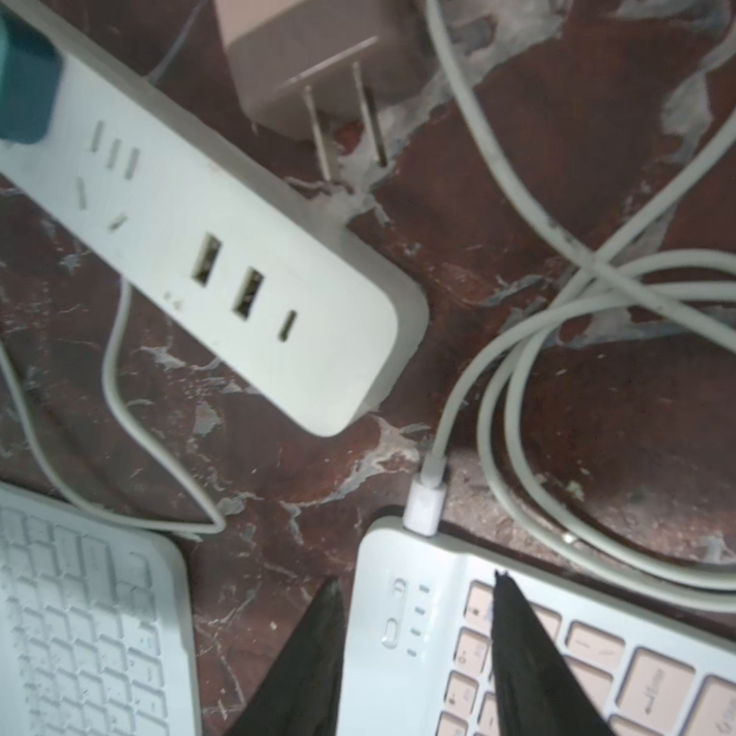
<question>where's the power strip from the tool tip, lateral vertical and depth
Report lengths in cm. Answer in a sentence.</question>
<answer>The power strip is 3.8 centimetres to the left, 6.0 centimetres up and 3.6 centimetres forward.</answer>
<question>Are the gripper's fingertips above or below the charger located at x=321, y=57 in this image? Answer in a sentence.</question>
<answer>The gripper's fingertips appear below the charger located at x=321, y=57 in the image.</answer>
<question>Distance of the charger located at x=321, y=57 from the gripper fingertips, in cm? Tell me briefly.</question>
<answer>Close to 11.1 centimetres.</answer>
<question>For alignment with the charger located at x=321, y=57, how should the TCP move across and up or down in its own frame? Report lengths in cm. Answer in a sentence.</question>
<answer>To line the gripper up with the charger located at x=321, y=57 in its own frame, it should move 2.0 centimetres to the left and 10.2 centimetres up.</answer>
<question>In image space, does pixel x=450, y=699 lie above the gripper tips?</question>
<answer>No.</answer>
